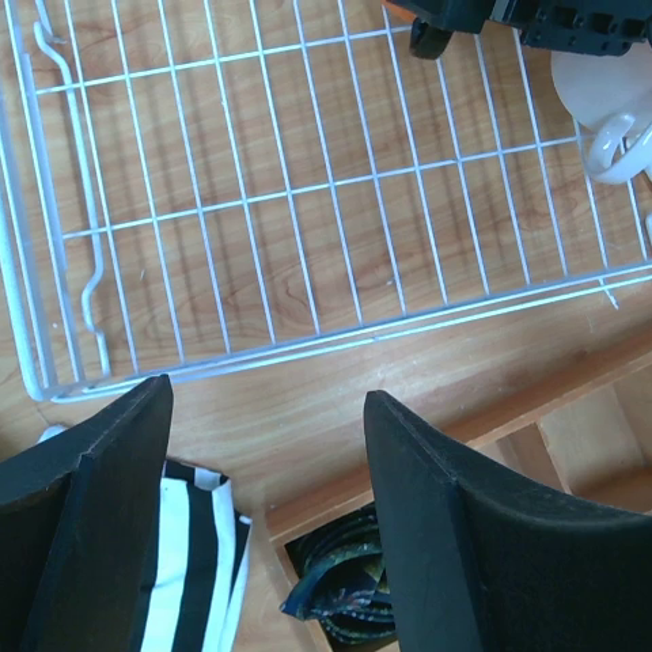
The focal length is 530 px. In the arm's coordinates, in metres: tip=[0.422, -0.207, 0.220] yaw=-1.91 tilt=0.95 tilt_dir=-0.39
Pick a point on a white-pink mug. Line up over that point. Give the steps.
White-pink mug: pixel (624, 95)
Going straight down, the gripper lands at: (250, 382)
Offset right in the picture ≈ 0.197 m
Offset up in the picture ≈ 0.161 m
Picture right, in the arm's axes = (cos(yaw), sin(yaw)) = (cos(-1.91), sin(-1.91)) = (-0.333, -0.943)
Picture up, in the arm's axes = (-sin(yaw), cos(yaw)) = (0.943, -0.333)
Move = offset right * picture right + offset up * picture up = 0.197 * (-0.333, -0.943) + 0.161 * (0.943, -0.333) = (0.086, -0.239) m
Goal = tip + move = (0.422, -0.207) + (0.086, -0.239) = (0.508, -0.446) m
Length of the move = sqrt(0.086^2 + (-0.239)^2) = 0.254 m
Lined up already (within 0.02 m)? 0.254 >= 0.02, so no
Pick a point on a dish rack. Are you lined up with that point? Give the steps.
Dish rack: pixel (235, 184)
Going straight down, the gripper lands at: (250, 382)
Offset right in the picture ≈ -0.014 m
Offset up in the picture ≈ 0.130 m
Picture right, in the arm's axes = (cos(yaw), sin(yaw)) = (cos(-1.91), sin(-1.91)) = (-0.333, -0.943)
Picture up, in the arm's axes = (-sin(yaw), cos(yaw)) = (0.943, -0.333)
Move = offset right * picture right + offset up * picture up = -0.014 * (-0.333, -0.943) + 0.130 * (0.943, -0.333) = (0.127, -0.030) m
Goal = tip + move = (0.422, -0.207) + (0.127, -0.030) = (0.549, -0.237) m
Length of the move = sqrt(0.127^2 + (-0.030)^2) = 0.130 m
Lined up (within 0.02 m)? 0.130 >= 0.02, so no
